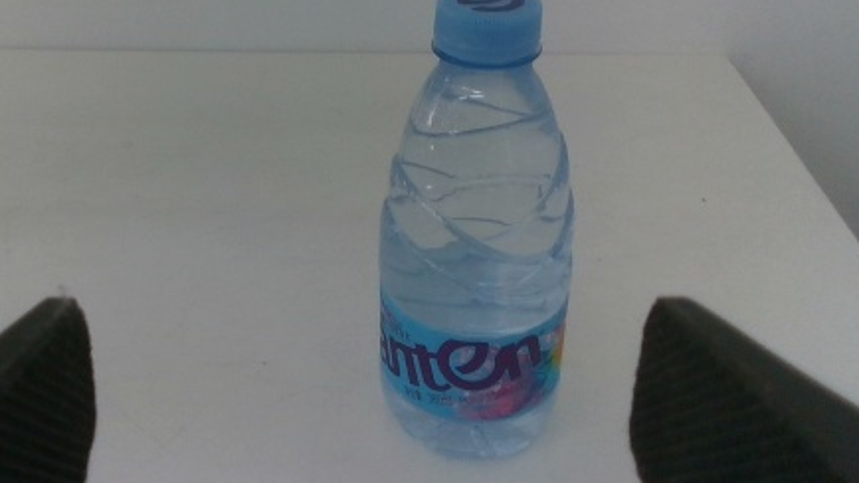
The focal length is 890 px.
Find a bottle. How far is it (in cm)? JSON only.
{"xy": [477, 206], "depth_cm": 26.4}
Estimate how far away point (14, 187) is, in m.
0.488
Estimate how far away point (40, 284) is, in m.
0.410
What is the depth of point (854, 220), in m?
0.666
